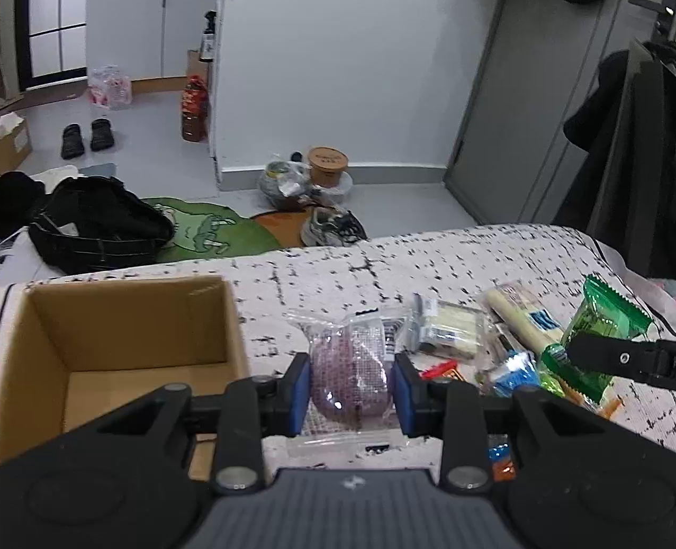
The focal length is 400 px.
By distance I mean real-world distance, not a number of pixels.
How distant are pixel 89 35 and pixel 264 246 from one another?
1878mm

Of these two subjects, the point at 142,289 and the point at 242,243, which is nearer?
the point at 142,289

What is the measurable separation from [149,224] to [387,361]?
102.3cm

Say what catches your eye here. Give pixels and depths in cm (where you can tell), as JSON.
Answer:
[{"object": "clear-wrapped purple pastry", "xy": [349, 381]}, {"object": "open cardboard box", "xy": [119, 334], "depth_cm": 26.3}]

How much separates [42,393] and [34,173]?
1586 mm

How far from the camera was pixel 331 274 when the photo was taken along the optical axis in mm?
410

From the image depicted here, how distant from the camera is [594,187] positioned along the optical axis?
25.02 inches

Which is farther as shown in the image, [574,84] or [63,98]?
[63,98]

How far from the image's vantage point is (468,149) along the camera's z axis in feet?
4.786

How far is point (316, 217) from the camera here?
1.117 m

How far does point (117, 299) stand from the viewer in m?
0.244

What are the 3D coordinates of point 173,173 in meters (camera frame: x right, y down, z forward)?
(-0.632, -0.382, 1.386)

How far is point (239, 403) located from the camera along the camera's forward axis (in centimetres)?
8.7

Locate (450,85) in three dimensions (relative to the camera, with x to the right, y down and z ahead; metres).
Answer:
(0.425, -0.720, 1.335)

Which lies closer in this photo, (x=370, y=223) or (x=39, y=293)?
(x=39, y=293)

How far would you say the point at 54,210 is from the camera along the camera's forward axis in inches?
30.36

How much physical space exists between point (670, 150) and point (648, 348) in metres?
0.512

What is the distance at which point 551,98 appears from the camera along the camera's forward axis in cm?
102.0
